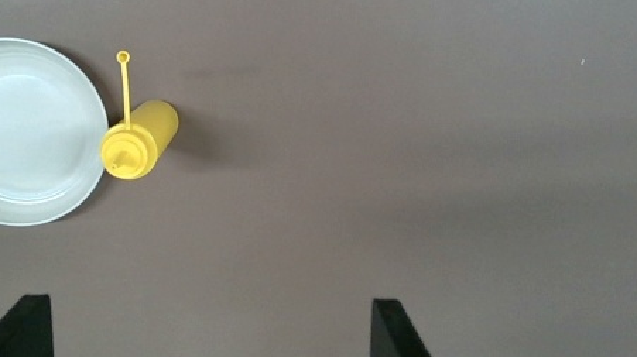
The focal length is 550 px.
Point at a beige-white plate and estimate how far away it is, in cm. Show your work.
Pixel: (12, 133)
Endpoints: (1, 225), (20, 38)
Apparent span = sqrt((20 - 1)^2 + (225 - 38)^2) = 188 px
Actual span ≈ 19.9 cm
Distance = focal length * actual span / apparent span = 550 * 19.9 / 188 = 58.2 cm
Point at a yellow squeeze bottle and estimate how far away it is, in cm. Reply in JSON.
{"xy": [141, 141], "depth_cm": 43.1}
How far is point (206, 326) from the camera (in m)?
0.619
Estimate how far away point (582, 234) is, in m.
0.601
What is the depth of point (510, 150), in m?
0.585
